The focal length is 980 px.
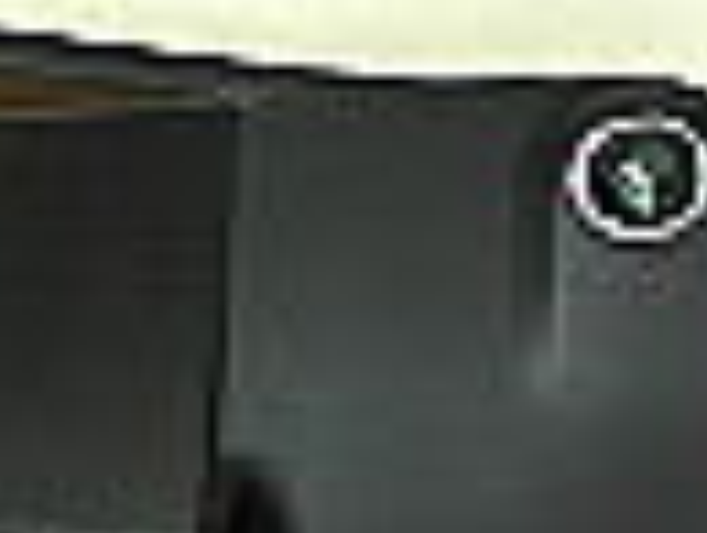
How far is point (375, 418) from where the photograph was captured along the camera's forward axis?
1.394 ft

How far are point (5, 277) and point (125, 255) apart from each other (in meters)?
0.067

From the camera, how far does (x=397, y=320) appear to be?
1.429 ft

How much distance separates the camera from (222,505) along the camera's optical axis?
0.415 meters

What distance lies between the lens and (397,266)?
1.450ft

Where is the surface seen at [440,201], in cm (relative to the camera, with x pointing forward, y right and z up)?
(44.8, 3.6, 2.9)

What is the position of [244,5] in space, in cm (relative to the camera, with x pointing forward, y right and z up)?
(78.4, -8.7, 20.8)

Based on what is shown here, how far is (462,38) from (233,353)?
1.335 ft

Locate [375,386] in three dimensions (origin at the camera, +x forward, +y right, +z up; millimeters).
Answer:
(429, 8, -51)

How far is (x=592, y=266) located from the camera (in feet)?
1.426

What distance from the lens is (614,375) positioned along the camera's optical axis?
42.5 centimetres

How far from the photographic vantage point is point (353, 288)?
0.441 m

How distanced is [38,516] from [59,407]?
5.4cm

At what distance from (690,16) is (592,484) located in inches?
17.37

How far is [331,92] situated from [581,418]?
0.593 feet

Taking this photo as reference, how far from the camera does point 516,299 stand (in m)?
0.435

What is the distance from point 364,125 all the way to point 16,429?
0.226 m

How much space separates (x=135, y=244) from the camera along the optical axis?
50.1 cm
